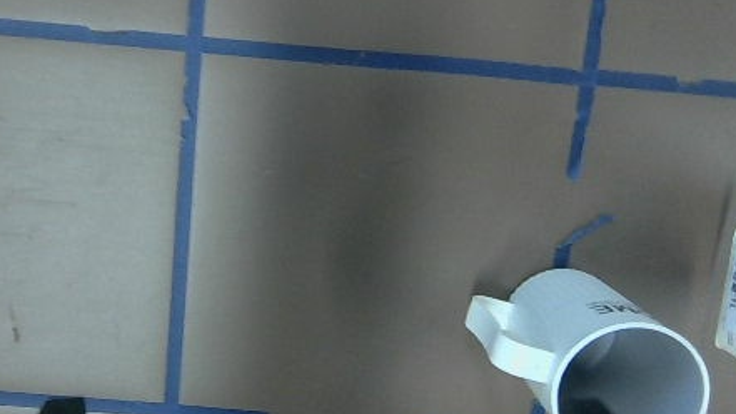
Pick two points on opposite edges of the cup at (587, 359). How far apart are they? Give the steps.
Real span ≈ 8.3 cm
Edge pixels: (551, 413), (628, 300)
Apparent span = √((628 − 551)² + (413 − 300)²) = 137 px
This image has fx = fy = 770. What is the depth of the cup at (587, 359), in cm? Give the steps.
Depth = focal length × real span / apparent span = 770 × 8.3 / 137 = 46.6 cm
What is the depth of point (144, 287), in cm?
51.0
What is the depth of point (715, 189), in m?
0.503
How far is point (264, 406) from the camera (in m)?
0.522
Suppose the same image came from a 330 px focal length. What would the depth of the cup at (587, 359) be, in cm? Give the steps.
Depth = focal length × real span / apparent span = 330 × 8.3 / 137 = 20.0 cm
